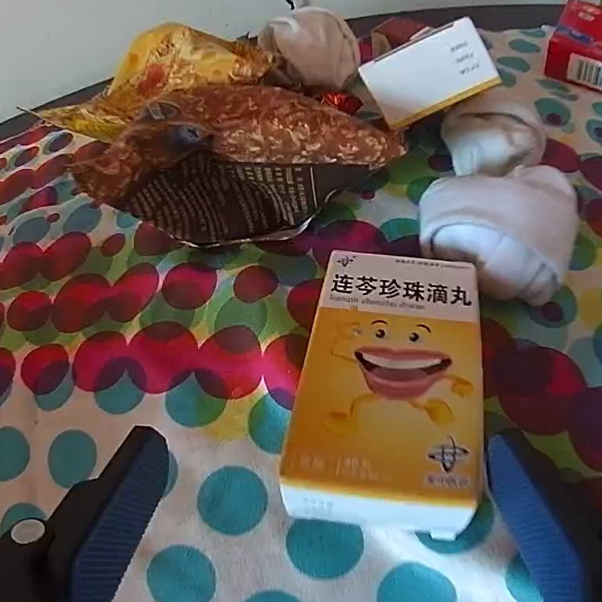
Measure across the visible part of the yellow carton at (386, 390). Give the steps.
Actual span ≈ 5.2 cm
Endpoints: (300, 378), (482, 405)
Span in pixels = √((482 - 300)² + (405 - 378)²) = 184 px
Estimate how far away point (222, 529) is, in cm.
14.7
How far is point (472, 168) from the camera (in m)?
0.208
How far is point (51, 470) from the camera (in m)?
0.163
